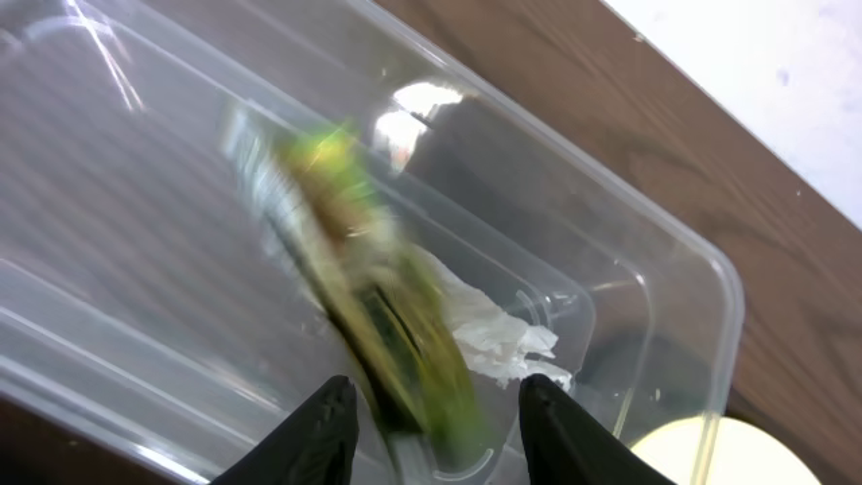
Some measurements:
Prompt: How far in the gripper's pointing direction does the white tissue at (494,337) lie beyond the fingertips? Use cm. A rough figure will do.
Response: About 11 centimetres.

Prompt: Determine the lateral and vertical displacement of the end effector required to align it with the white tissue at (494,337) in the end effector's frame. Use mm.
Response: Move the gripper 31 millimetres right and 68 millimetres down.

